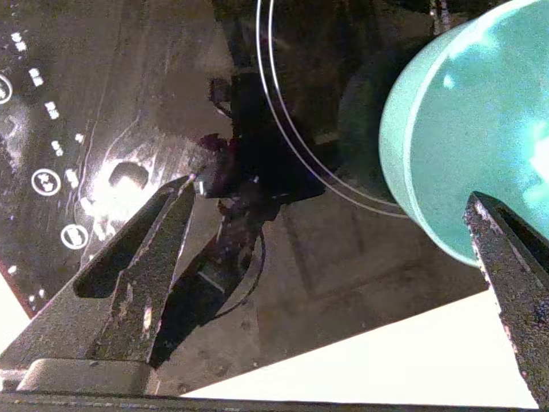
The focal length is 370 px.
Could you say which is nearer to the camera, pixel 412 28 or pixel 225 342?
pixel 412 28

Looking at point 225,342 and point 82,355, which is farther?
point 225,342

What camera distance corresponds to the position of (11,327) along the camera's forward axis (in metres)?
0.213

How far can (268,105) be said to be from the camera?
18.9 centimetres

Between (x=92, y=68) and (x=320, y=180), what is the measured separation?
0.403 ft

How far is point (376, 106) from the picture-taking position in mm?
193

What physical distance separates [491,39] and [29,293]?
0.275m

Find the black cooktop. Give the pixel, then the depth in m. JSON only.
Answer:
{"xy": [296, 268], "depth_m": 0.217}

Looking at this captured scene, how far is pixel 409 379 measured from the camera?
25.3 centimetres

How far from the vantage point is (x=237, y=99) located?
188mm

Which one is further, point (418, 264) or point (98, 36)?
point (418, 264)

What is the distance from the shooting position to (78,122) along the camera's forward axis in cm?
18.5

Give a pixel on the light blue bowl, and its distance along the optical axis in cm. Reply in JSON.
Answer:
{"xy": [513, 120], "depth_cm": 19.1}

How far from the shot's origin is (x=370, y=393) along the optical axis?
0.833 ft

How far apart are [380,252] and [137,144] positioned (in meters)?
0.146

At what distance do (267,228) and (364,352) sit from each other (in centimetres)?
11.2

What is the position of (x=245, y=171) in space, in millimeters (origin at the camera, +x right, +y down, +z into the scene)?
(-15, -18, 198)

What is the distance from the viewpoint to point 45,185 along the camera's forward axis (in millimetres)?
191

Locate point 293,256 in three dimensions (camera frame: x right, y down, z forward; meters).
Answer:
(0.011, 0.029, 0.214)
